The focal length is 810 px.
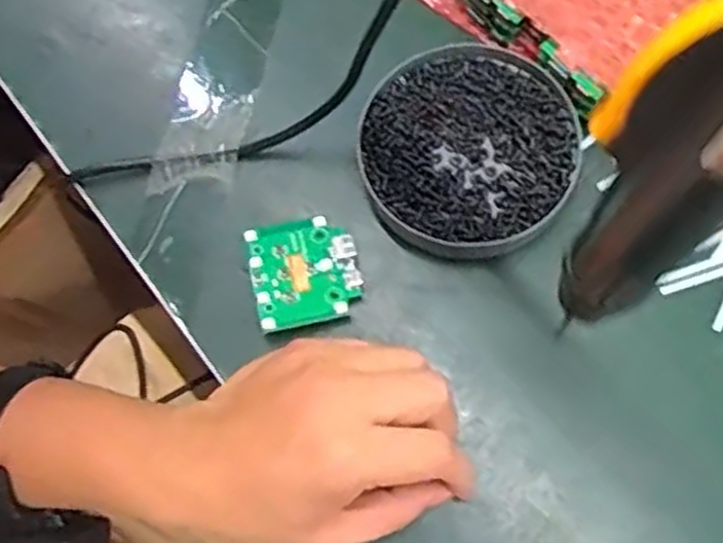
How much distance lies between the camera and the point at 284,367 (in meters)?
0.368

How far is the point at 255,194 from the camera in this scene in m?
0.438

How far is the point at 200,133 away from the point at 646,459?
0.290 metres

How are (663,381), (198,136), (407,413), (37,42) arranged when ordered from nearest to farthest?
1. (407,413)
2. (663,381)
3. (198,136)
4. (37,42)

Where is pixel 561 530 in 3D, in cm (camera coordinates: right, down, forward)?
(9.3, 12.1, 37.6)

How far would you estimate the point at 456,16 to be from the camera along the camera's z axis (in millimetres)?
458

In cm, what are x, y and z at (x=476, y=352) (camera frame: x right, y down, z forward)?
(5.7, 4.0, 40.4)

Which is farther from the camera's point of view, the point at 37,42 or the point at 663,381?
the point at 37,42

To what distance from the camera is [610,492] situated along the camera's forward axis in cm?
38.1

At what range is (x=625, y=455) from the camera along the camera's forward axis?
385mm

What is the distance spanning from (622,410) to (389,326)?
0.121m

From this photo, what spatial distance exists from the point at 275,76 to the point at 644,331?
24.4cm

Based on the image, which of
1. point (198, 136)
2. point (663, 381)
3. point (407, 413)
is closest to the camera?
point (407, 413)

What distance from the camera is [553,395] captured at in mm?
394

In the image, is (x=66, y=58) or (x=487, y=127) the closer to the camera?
(x=487, y=127)

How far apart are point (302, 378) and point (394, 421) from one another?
0.045 metres

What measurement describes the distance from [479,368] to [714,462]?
11.8 cm

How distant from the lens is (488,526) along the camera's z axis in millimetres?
378

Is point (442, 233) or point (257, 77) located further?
point (257, 77)

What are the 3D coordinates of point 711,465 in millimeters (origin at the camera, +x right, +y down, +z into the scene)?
(166, 92, 380)

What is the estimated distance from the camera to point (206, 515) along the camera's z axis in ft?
1.167

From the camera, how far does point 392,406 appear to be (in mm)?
346

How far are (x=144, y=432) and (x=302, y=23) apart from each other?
0.795ft
